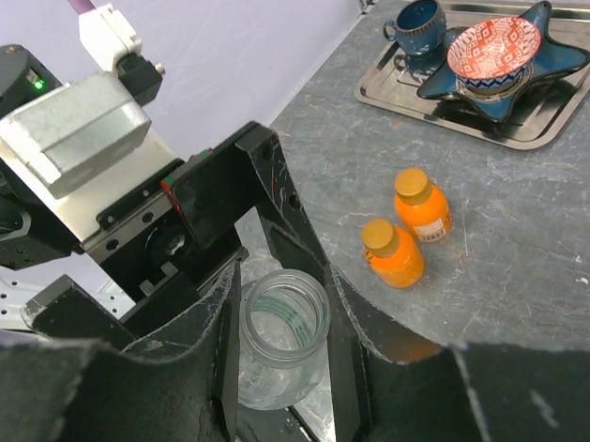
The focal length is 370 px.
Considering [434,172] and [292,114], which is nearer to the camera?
[434,172]

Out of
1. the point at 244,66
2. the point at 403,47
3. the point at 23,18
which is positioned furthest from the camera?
the point at 244,66

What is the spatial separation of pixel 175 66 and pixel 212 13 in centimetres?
11.9

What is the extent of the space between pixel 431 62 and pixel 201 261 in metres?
0.61

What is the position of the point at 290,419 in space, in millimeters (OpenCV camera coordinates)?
(-6, 269, 492)

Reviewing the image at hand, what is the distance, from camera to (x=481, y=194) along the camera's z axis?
506 millimetres

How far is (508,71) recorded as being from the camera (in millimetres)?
493

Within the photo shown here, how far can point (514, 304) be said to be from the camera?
429mm

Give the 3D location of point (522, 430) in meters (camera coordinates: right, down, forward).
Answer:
(0.019, 0.017, 0.030)

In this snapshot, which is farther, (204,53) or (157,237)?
(204,53)

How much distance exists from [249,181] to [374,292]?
363 millimetres

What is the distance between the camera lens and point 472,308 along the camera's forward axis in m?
0.45

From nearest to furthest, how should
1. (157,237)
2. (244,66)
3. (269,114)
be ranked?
(157,237), (244,66), (269,114)

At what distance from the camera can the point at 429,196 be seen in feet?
1.43

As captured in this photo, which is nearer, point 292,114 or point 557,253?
point 557,253

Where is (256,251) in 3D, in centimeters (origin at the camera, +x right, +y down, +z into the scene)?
(-6.8, 5.3, 65.3)

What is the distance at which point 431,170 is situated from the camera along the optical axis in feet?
1.83

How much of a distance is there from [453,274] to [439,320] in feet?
0.21

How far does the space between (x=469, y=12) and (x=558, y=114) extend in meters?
0.28

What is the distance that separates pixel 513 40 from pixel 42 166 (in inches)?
25.20

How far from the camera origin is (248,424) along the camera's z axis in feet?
0.21

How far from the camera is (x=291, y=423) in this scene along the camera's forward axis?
489 millimetres

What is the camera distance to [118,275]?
18.1 centimetres
